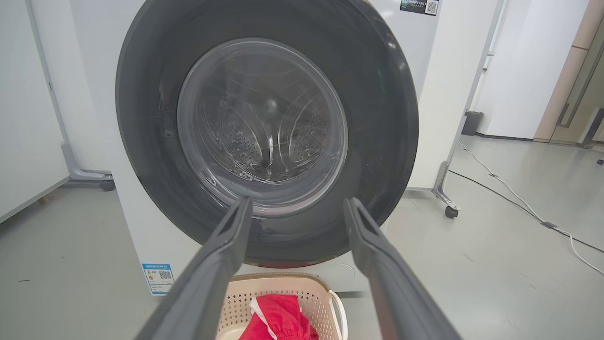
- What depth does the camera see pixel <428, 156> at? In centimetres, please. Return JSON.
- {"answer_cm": 105.2}
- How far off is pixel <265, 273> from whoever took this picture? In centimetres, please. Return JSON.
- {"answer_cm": 48.7}
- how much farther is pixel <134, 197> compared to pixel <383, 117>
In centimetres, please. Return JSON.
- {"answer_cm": 14.3}
